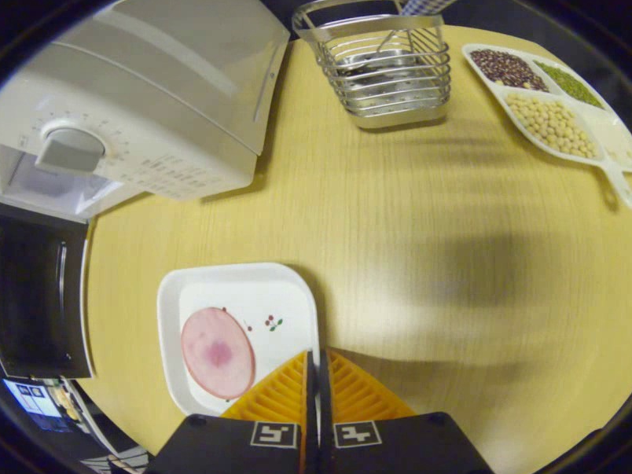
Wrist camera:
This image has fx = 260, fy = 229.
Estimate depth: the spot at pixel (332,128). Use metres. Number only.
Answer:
0.176
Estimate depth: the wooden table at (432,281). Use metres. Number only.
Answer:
0.128
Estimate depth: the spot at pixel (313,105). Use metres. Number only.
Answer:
0.190
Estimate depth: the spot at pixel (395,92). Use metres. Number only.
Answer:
0.126
